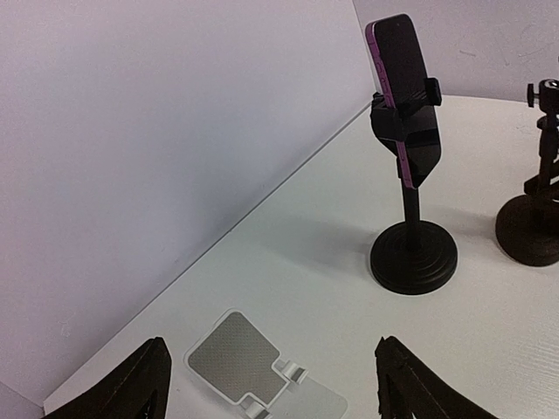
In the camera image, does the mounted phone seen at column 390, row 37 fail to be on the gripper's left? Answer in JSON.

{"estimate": "yes"}

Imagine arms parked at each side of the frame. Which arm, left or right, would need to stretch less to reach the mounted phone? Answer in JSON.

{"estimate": "right"}

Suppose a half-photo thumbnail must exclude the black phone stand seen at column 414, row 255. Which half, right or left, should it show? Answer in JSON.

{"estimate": "left"}

